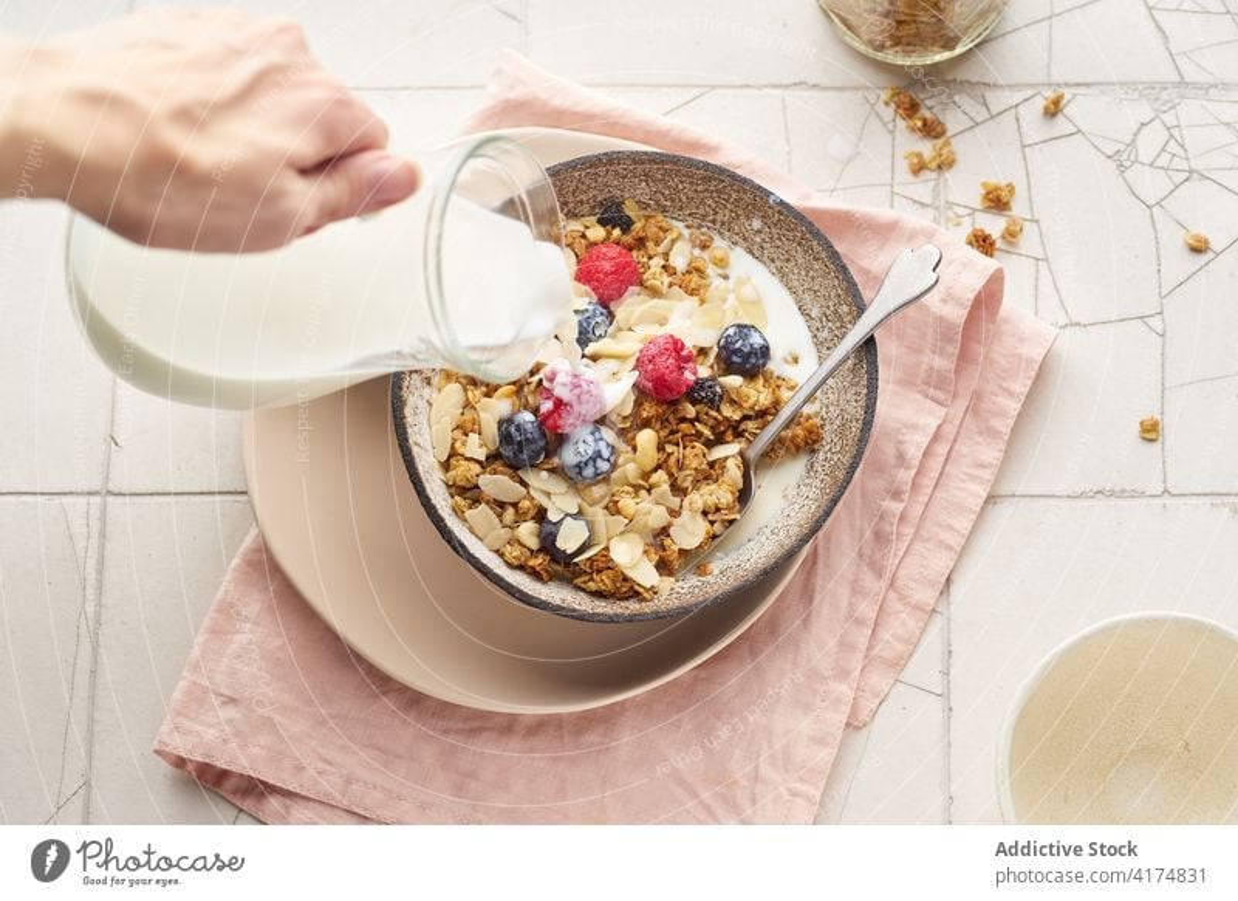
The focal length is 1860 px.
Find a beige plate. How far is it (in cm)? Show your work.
Pixel: (435, 590)
Edge pixels: (249, 428), (639, 692)
Apparent size = √((639 − 249)² + (692 − 428)²) = 471 px
Actual size ≈ 14.9 cm
Distance = focal length × actual size ÷ apparent size = 1860 × 14.9 ÷ 471 = 58.8 cm
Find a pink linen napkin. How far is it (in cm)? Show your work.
Pixel: (706, 711)
Edge pixels: (260, 816), (1053, 333)
Apparent size = √((1053 − 260)² + (816 − 333)²) = 929 px
Actual size ≈ 30.0 cm
Distance = focal length × actual size ÷ apparent size = 1860 × 30.0 ÷ 929 = 60.1 cm
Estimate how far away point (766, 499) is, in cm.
59.4
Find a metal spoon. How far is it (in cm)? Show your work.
Pixel: (881, 310)
Edge pixels: (680, 570), (930, 245)
Apparent size = √((930 − 680)² + (570 − 245)²) = 410 px
Actual size ≈ 12.9 cm
Distance = focal length × actual size ÷ apparent size = 1860 × 12.9 ÷ 410 = 58.5 cm
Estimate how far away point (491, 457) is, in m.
0.58
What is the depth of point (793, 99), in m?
0.64
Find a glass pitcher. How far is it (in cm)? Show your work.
Pixel: (339, 293)
Edge pixels: (88, 339), (562, 251)
Apparent size = √((562 − 88)² + (339 − 251)²) = 482 px
Actual size ≈ 13.3 cm
Distance = focal length × actual size ÷ apparent size = 1860 × 13.3 ÷ 482 = 51.3 cm
